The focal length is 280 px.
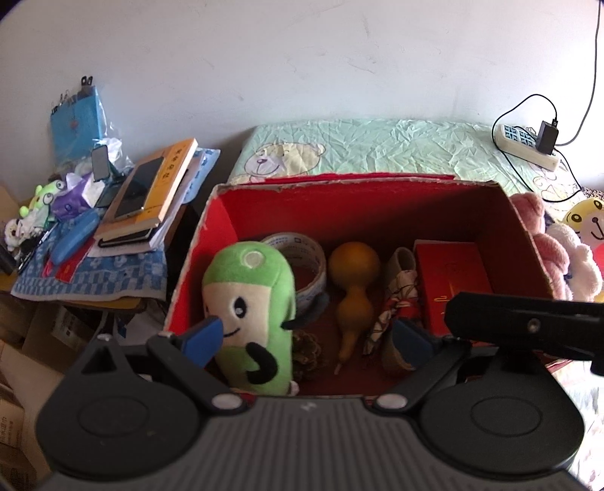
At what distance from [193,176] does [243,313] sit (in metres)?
0.427

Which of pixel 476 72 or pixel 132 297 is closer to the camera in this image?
pixel 132 297

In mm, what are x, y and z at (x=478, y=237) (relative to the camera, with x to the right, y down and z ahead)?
(191, -15, 282)

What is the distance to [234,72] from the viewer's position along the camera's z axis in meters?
0.522

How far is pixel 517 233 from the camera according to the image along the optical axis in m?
0.204

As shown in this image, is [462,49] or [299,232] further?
[462,49]

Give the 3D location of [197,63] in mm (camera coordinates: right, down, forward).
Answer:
(-259, -426, 494)

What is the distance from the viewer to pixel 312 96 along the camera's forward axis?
1.869 ft

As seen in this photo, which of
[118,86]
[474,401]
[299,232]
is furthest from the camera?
[118,86]

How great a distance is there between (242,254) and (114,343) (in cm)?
12.8

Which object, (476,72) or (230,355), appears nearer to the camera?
(230,355)

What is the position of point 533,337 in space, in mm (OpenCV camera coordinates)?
(70, 27, 65)

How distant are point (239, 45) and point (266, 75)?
96 millimetres

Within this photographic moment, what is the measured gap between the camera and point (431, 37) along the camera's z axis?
42.8 centimetres

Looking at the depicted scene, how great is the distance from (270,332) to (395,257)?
0.156 metres

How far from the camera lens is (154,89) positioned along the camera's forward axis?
0.531m

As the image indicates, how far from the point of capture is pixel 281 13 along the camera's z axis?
0.416m

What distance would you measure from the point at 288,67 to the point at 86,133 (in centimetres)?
56.1

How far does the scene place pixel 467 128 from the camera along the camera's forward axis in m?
0.551

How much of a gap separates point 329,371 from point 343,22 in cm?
60.6

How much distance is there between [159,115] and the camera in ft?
1.937

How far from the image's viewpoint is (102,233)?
16.49 inches

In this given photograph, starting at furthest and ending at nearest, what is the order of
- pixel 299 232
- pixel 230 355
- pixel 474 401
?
1. pixel 299 232
2. pixel 230 355
3. pixel 474 401
